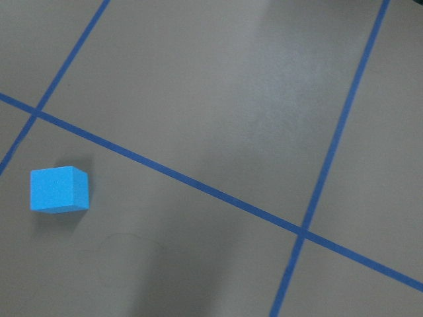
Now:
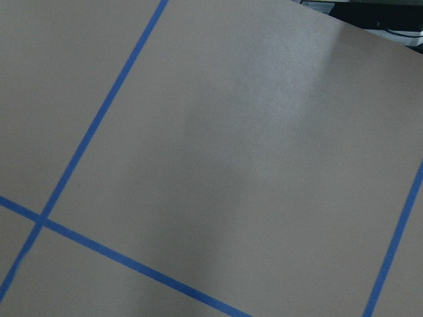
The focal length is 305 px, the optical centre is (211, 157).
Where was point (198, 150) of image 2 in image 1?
[170, 55]
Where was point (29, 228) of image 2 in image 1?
[25, 119]
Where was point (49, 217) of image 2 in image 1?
[43, 110]
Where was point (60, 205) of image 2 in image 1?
[52, 100]
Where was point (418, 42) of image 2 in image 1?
out of view
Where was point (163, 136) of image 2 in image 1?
[141, 45]
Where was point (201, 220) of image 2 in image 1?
[173, 110]
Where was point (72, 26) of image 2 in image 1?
out of view
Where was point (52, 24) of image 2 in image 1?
out of view
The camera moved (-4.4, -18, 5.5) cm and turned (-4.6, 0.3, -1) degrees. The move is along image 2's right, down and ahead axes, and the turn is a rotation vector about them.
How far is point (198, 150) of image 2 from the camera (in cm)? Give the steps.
In image 1: (170, 55)
Lens distortion: small
With the camera's turn undone = (170, 55) rotated by (4.6, -0.3, 1) degrees = (169, 26)
Parallax in y = 26 − 150 = -124 px
Pixels from centre = 26 − 157 = -131 px
Depth = (focal length × move down − pixels from centre × move ahead) ÷ parallax = (305 × (-18) − (-131) × 5.5) ÷ (-124) = (-5490 − (-720.5)) ÷ (-124) = -4769.5 ÷ (-124) = 38.5 cm
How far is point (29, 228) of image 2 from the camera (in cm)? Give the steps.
In image 1: (25, 119)
Lens distortion: small
With the camera's turn undone = (25, 119) rotated by (4.6, -0.3, 1) degrees = (21, 90)
Parallax in y = 90 − 228 = -138 px
Pixels from centre = 90 − 157 = -67 px
Depth = (focal length × move down − pixels from centre × move ahead) ÷ parallax = (305 × (-18) − (-67) × 5.5) ÷ (-138) = (-5490 − (-368.5)) ÷ (-138) = -5121.5 ÷ (-138) = 37.1 cm
